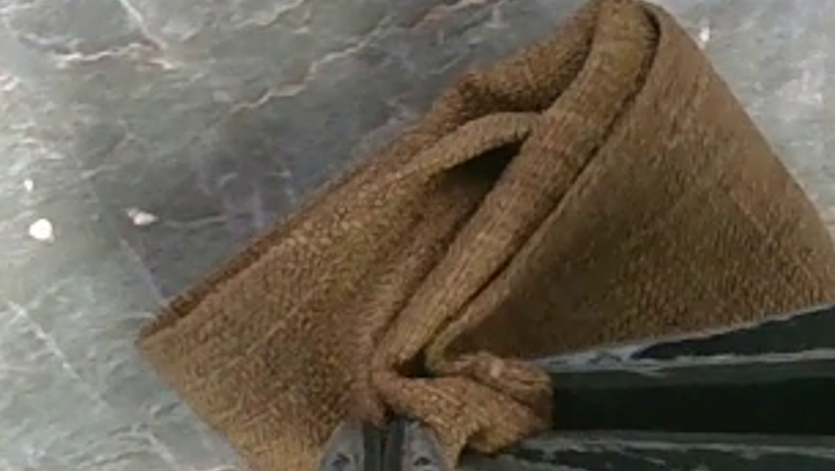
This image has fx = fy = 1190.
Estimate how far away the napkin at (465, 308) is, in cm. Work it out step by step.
True span ≈ 8.4 cm
Endpoints: (238, 456), (753, 123)
Span in the image = √((753 - 238)² + (456 - 123)²) = 613 px
Distance = focal length × true span / span in the image = 1190 × 8.4 / 613 = 16.3 cm
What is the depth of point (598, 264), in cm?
15.9
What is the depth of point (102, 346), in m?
0.169
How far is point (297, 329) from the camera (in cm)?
14.9
